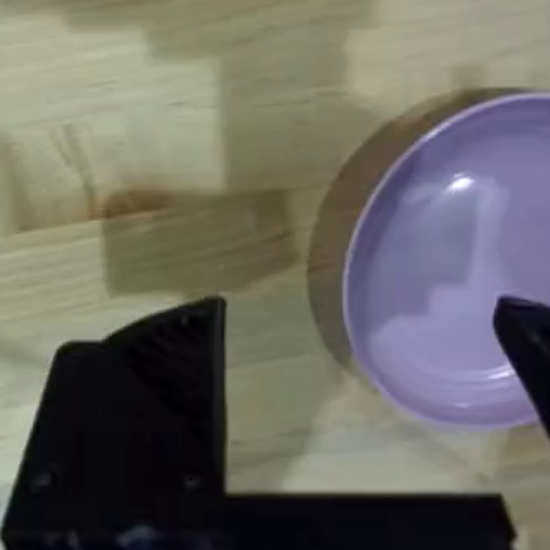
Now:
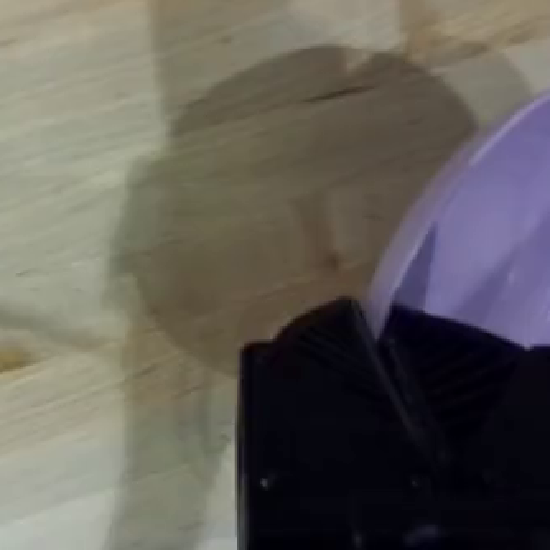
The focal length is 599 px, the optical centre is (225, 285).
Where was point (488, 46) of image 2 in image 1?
out of view
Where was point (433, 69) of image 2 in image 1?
out of view
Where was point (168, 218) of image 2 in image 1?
[329, 63]
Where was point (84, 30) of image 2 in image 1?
out of view
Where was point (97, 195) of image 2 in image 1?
[264, 27]
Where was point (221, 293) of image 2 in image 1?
[369, 160]
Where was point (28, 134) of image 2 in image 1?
out of view
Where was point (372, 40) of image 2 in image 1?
out of view
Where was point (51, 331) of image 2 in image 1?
[194, 174]
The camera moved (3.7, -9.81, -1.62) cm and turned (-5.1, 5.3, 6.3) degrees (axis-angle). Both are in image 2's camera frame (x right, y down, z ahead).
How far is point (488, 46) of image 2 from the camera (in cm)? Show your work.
Match in image 1: out of view, so can't triangulate
Depth by eye ≈ 28.9 cm
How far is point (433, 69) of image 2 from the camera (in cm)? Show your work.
Match in image 1: out of view, so can't triangulate
Depth by eye ≈ 28.8 cm
